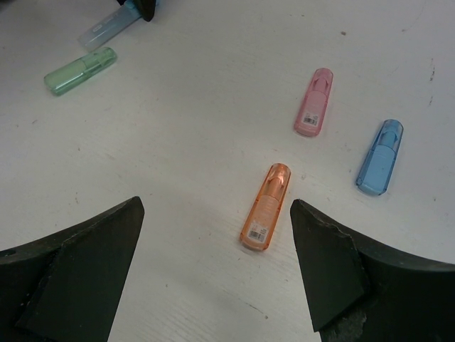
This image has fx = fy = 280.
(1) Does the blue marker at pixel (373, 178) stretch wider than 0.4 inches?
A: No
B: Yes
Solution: B
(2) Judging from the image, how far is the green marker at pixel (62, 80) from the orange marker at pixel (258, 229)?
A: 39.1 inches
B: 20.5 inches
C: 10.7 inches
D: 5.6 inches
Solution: C
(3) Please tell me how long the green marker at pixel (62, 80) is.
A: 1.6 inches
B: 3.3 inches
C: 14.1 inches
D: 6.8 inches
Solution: B
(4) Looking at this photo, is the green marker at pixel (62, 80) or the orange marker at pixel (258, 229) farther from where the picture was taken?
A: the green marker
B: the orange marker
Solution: A
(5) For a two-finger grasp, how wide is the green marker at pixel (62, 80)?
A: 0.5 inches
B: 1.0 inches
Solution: B
